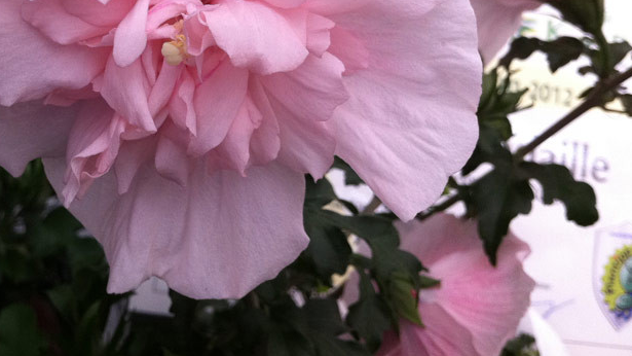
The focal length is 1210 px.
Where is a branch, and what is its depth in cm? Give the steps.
Location: (551, 129)
Edge pixels: (421, 219), (631, 71)
Span in the image = sqrt((631 - 421)^2 + (219 - 71)^2) = 257 px
Real span: about 6.2 cm
Depth = focal length * real span / span in the image = 1210 * 6.2 / 257 = 29.2 cm
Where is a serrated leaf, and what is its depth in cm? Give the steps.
Location: (499, 204)
Edge pixels: (486, 254), (511, 164)
Span in the image = sqrt((511 - 486)^2 + (254 - 164)^2) = 93 px
Real span: about 2.2 cm
Depth = focal length * real span / span in the image = 1210 * 2.2 / 93 = 28.6 cm
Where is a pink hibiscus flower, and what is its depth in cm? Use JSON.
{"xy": [206, 2], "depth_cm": 20.5}
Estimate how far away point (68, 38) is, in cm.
19.9
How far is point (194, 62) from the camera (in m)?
0.200
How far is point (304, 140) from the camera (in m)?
0.205
